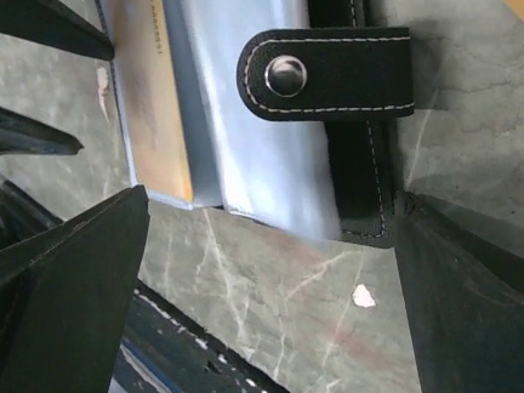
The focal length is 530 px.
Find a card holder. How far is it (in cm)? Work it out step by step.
Pixel: (352, 57)
Endpoints: (248, 41), (411, 68)
Size in the image = √((411 − 248)² + (68 − 41)²) = 165 px
Real size ≈ 4.0 cm
Depth = focal length × real size / size in the image = 530 × 4.0 / 165 = 12.8 cm
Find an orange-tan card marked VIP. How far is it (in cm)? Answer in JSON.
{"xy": [144, 70], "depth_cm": 20.7}
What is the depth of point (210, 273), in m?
0.25
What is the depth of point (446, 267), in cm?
9.6
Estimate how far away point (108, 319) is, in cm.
11.7
